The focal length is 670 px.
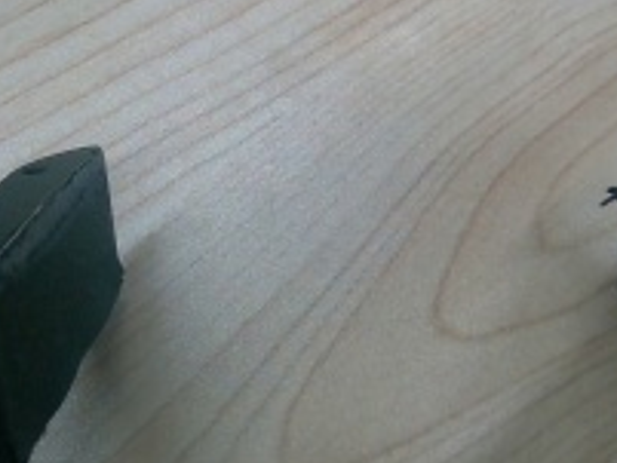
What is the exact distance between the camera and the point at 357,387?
0.099 metres

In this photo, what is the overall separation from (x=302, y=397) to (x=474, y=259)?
0.035 meters

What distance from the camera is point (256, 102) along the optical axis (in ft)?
0.385

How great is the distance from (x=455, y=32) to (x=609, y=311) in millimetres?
57

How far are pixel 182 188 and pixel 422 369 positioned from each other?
0.159 feet

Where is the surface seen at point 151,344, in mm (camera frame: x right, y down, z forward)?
(-24, 17, 102)

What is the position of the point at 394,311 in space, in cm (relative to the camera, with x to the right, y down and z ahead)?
(1.3, 1.2, 10.3)

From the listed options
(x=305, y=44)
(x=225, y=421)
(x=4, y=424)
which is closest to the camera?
(x=4, y=424)

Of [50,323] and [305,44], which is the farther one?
[305,44]

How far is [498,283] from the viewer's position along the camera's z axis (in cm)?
10.5

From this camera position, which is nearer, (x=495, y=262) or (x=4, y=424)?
(x=4, y=424)

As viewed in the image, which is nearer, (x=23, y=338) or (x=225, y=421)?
(x=23, y=338)

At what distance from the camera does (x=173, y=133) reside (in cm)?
11.5

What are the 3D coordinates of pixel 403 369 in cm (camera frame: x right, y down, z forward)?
(1.4, 2.1, 10.0)

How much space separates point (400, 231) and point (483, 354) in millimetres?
23

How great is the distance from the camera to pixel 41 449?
0.321 feet

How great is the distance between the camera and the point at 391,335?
10.2 cm

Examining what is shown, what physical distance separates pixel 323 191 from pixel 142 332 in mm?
36

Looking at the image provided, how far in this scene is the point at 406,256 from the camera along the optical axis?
106 mm

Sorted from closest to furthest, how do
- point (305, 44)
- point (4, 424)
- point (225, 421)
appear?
1. point (4, 424)
2. point (225, 421)
3. point (305, 44)

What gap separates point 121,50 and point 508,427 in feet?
0.301

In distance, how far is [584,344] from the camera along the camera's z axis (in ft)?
0.331

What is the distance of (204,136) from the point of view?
11.5 cm
